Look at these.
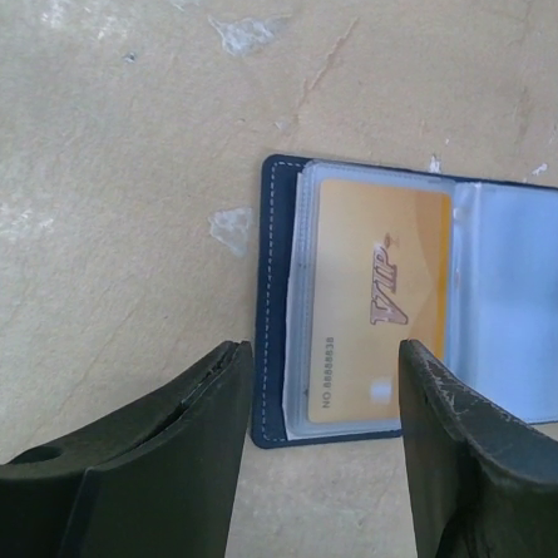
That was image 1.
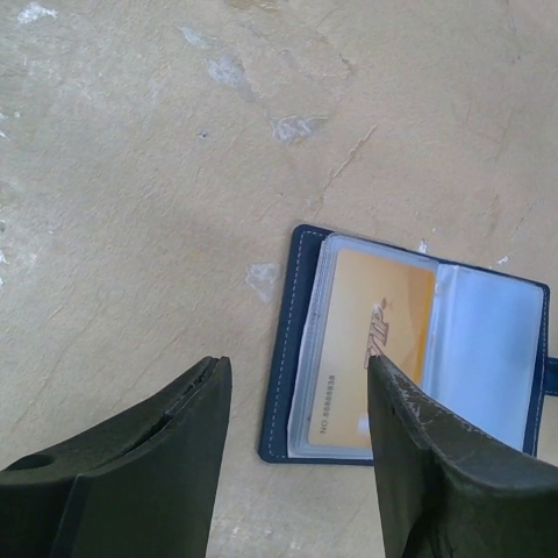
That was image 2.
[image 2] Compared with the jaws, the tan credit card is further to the right in the image.
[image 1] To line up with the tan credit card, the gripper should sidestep right.
